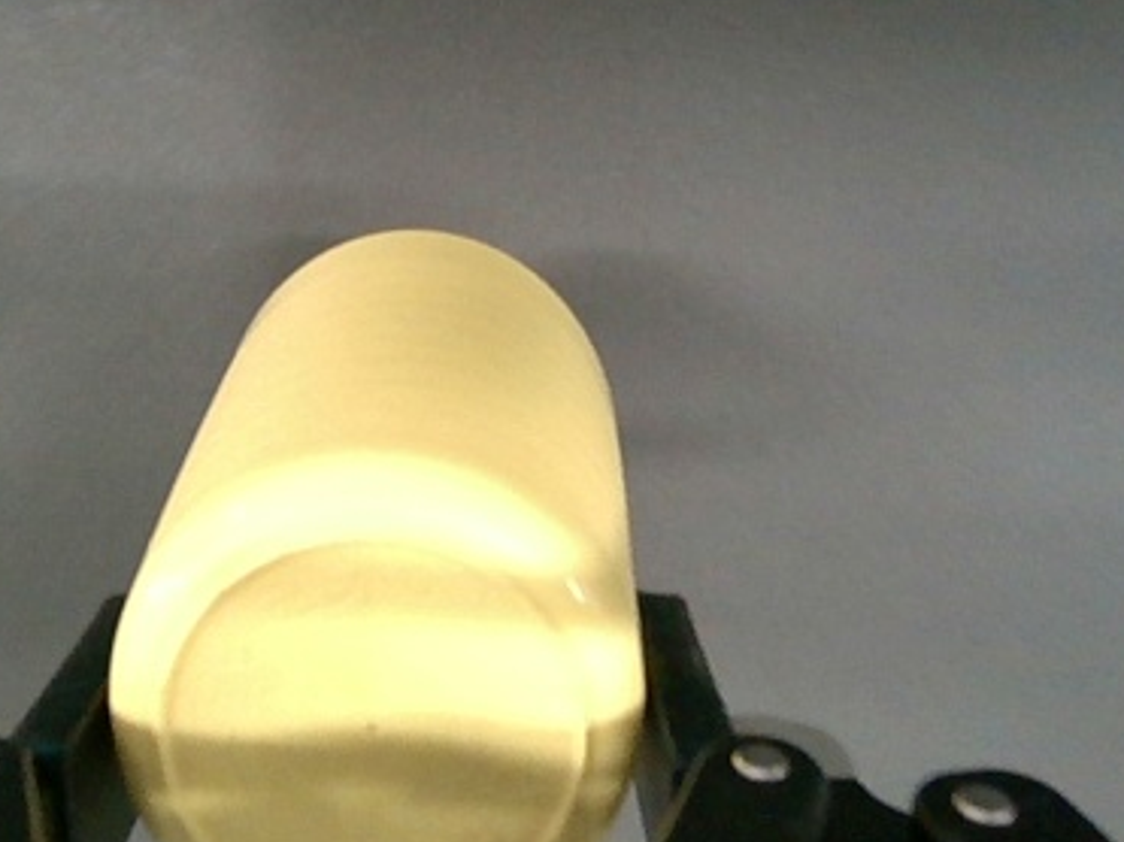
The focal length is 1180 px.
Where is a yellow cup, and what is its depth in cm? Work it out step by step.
Position in the image: (374, 664)
Endpoints: (167, 501), (641, 701)
Size in the image = √((641 - 167)² + (701 - 501)²) = 514 px
True size ≈ 5.7 cm
Distance from the camera = focal length × true size / size in the image = 1180 × 5.7 / 514 = 13.1 cm
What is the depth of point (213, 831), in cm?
13.0
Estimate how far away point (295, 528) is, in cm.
12.3
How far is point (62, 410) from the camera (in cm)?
25.9
